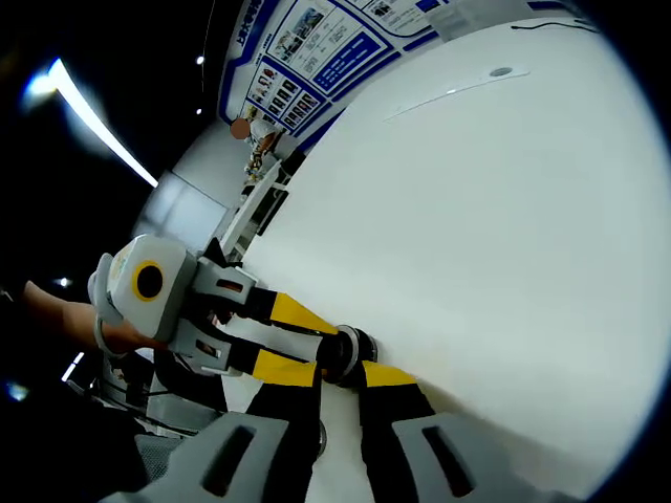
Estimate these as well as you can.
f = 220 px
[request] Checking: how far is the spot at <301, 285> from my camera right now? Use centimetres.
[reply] Estimated at 26.5 centimetres.
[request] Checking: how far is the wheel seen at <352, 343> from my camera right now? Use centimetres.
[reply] Estimated at 13.1 centimetres.
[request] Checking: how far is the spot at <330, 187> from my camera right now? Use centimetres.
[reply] Estimated at 37.0 centimetres.
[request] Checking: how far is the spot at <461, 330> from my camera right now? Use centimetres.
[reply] Estimated at 10.2 centimetres.
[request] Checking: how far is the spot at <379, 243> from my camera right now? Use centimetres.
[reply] Estimated at 19.4 centimetres.
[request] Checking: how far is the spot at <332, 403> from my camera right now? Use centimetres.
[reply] Estimated at 13.7 centimetres.
